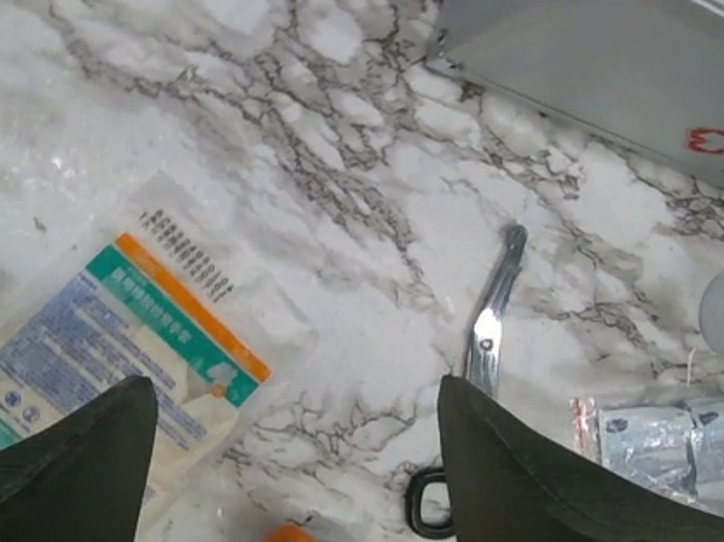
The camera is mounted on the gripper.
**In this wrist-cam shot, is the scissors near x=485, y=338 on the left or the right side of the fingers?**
Confirmed: right.

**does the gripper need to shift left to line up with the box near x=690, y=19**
No

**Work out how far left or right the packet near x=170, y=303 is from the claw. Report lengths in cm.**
That's 5.5 centimeters to the left.

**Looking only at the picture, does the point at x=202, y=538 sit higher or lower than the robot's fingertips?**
The point at x=202, y=538 is lower in the picture.

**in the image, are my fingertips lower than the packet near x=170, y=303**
Yes.

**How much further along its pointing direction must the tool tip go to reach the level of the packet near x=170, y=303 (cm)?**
About 9.0 centimeters along the axis.

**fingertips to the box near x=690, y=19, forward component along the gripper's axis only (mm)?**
Approximately 111 millimeters.

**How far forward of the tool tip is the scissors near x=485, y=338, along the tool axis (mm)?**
107 millimeters along the approach axis.

